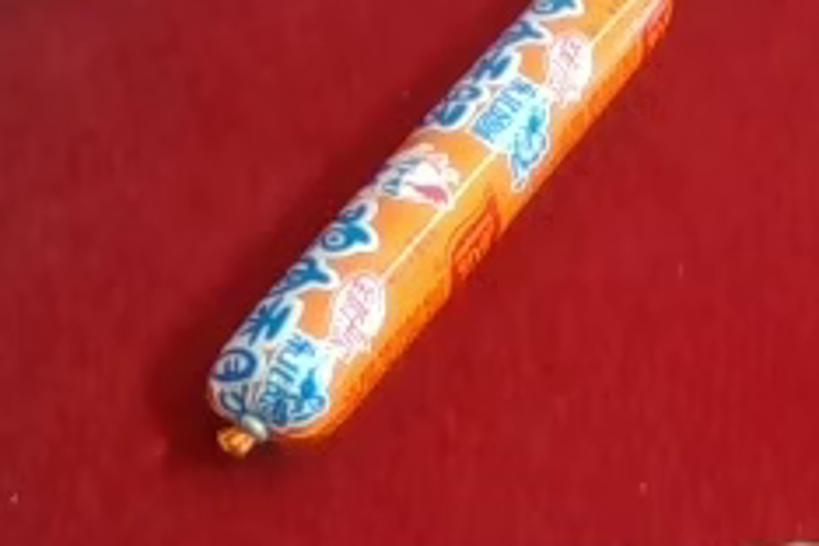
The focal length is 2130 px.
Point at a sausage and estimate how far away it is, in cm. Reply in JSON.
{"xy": [449, 201], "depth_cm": 45.4}
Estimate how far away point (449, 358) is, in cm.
46.6
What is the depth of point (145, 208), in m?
0.448
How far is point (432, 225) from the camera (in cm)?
44.9
